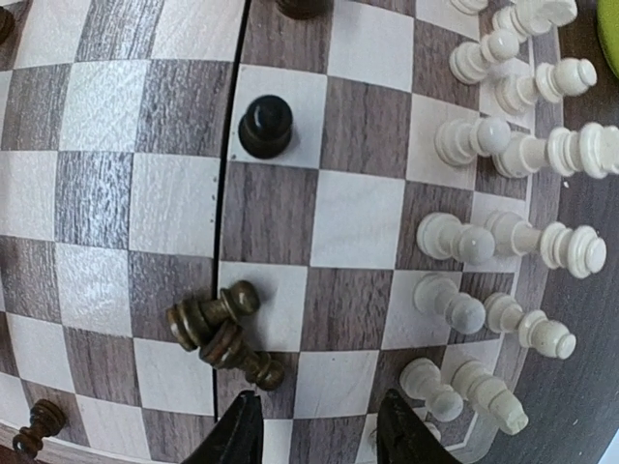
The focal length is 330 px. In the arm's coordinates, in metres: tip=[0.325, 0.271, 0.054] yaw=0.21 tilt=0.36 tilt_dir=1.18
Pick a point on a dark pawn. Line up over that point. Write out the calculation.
Dark pawn: pixel (265, 128)
Spot straight below the gripper: (309, 377)
Error right in the picture ≈ -0.014 m
Error up in the picture ≈ 0.080 m
Picture right, in the arm's axes = (cos(yaw), sin(yaw)) = (cos(0.21), sin(0.21)) = (0.978, 0.208)
Picture up, in the arm's axes = (-sin(yaw), cos(yaw)) = (-0.208, 0.978)
Move = error right × picture right + error up × picture up = -0.014 × (0.978, 0.208) + 0.080 × (-0.208, 0.978) = (-0.030, 0.075) m
New position = tip + move = (0.325, 0.271) + (-0.030, 0.075) = (0.295, 0.346) m
Distance to move = √((-0.030)² + 0.075²) = 0.081 m
Lined up to begin with (within 0.02 m)? 0.081 ≥ 0.02, so no
